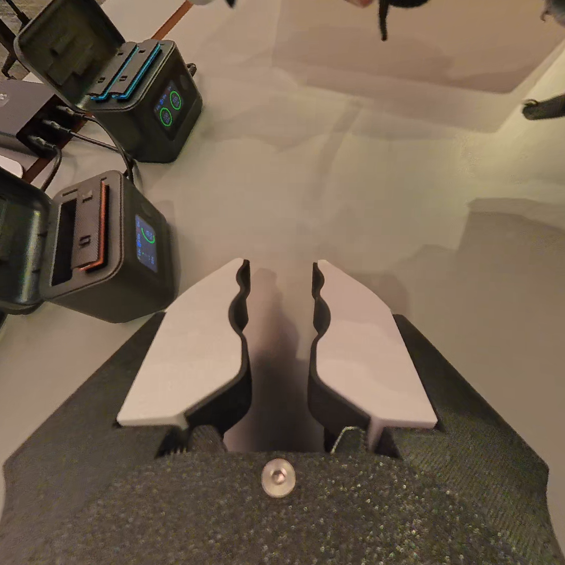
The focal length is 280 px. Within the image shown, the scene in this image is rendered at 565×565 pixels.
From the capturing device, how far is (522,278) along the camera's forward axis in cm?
13.9

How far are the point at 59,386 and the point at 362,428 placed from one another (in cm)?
19.1

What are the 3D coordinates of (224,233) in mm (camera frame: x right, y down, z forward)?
(-39, -33, 192)

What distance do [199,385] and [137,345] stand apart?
0.080 ft

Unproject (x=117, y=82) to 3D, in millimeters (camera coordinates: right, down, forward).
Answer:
(-112, -136, 193)

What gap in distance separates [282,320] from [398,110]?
170 millimetres

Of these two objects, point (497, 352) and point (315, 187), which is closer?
point (497, 352)

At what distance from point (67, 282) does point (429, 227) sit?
192mm

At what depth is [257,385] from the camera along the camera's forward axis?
0.147 meters

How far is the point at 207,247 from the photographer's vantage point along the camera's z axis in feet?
0.627

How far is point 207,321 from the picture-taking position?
89 mm

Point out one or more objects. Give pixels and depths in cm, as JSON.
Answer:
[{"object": "orange-edged battery", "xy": [102, 225], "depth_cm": 14.4}]

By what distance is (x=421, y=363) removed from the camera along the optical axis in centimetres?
7.6

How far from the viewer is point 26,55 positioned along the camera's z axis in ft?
0.572

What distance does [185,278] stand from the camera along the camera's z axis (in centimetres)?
18.4

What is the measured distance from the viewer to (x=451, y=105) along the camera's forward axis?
0.627ft

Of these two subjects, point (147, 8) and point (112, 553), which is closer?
point (112, 553)

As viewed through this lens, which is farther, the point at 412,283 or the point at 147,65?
the point at 147,65
